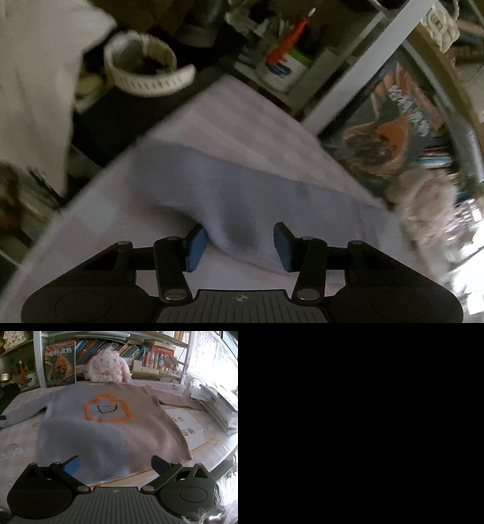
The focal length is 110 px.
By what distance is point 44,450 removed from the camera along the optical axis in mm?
207

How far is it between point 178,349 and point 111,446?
0.883 metres

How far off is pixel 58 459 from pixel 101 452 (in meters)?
0.088

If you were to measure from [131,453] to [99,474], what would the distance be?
7.2 centimetres

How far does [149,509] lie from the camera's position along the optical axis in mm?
40

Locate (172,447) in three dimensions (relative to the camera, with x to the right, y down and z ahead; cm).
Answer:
(13.7, 4.0, 23.6)

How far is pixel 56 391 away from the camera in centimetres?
40.5

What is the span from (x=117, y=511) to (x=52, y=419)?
0.988 ft

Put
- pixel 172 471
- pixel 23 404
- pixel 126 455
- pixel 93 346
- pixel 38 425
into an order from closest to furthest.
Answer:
pixel 172 471 < pixel 126 455 < pixel 38 425 < pixel 23 404 < pixel 93 346

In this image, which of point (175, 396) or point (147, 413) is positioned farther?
point (175, 396)

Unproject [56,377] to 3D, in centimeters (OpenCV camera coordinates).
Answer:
(-29.0, -26.0, 45.2)

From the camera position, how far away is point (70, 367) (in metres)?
0.436

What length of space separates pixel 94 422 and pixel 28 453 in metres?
0.183

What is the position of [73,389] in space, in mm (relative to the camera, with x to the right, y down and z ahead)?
(-172, -166, 413)

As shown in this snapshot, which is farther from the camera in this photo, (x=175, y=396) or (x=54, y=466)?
(x=175, y=396)

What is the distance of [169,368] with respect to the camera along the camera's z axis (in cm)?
63.3

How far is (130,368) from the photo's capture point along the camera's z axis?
24.19 inches

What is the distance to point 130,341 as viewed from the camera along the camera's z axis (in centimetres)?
53.2

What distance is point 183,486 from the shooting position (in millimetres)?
50

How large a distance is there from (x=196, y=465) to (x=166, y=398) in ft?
1.444

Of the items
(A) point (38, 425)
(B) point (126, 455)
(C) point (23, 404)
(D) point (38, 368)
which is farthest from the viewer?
(D) point (38, 368)

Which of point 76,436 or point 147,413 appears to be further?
point 147,413

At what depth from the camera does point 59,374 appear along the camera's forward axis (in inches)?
17.55
